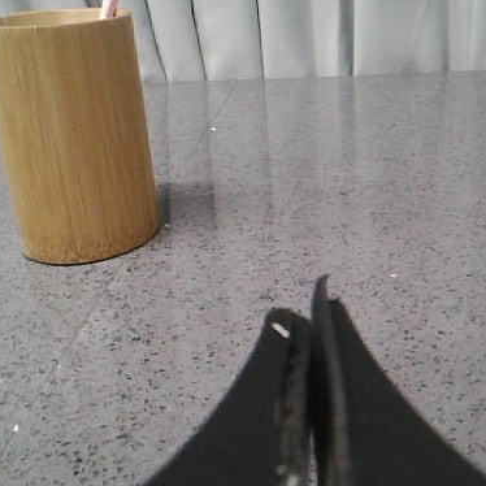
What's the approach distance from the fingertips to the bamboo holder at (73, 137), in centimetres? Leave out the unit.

22.0

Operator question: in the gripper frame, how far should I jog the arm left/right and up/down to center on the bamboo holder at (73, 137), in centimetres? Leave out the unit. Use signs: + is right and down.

-12.0, 2.5

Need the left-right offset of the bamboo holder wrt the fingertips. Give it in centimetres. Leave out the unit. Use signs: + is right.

-12.0

